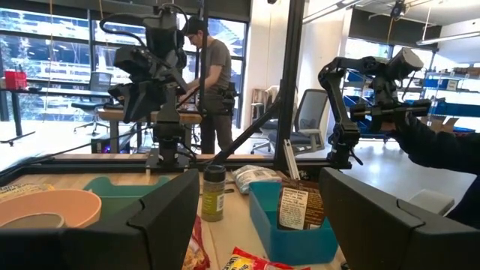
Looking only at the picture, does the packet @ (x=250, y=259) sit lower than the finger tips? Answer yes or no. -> Yes.
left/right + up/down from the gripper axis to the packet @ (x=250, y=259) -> In the gripper's frame, pointing the fingers straight at the packet @ (x=250, y=259) calls for a shift of 0.1 in to the right and 8.8 in down.
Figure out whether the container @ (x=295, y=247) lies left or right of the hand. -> Right.
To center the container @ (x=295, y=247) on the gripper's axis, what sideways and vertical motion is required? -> You'd move 2.8 in to the right and 9.0 in down.
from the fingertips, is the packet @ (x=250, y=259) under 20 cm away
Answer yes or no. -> No.
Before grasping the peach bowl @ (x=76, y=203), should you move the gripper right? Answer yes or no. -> No.
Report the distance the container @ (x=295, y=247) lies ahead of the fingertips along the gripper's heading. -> Roughly 7.6 in ahead of the tips.
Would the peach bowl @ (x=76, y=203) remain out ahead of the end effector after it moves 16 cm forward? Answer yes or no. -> Yes.
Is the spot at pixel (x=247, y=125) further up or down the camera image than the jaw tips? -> In the camera image, the spot at pixel (x=247, y=125) appears further up.
